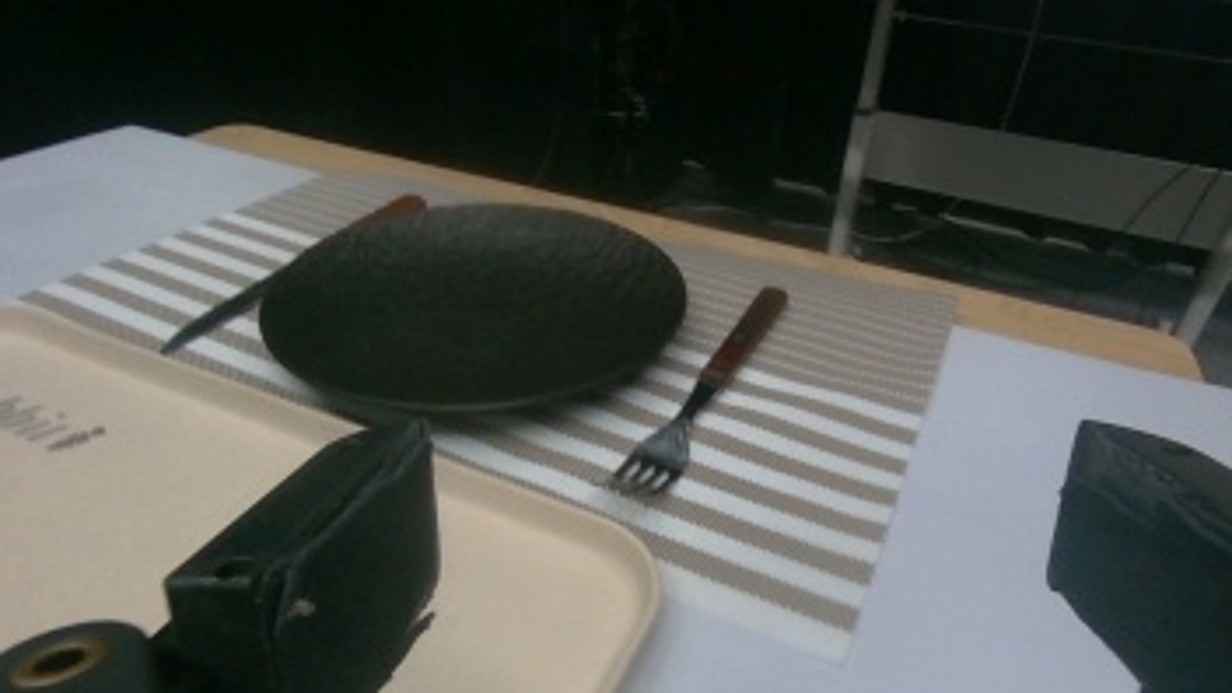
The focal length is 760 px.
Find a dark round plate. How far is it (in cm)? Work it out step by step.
Pixel: (470, 302)
Opposite edges: (264, 308), (684, 308)
Size in pixels = 684 - 264 = 420 px
Physical size ≈ 20.1 cm
Distance from the camera = focal length * physical size / size in pixels = 760 * 20.1 / 420 = 36.4 cm
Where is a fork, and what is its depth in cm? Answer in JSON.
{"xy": [698, 386], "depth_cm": 36.2}
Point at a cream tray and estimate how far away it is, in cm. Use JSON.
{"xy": [85, 474], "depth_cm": 29.4}
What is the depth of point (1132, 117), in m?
1.673
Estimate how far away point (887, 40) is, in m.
1.536
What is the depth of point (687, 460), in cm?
32.2
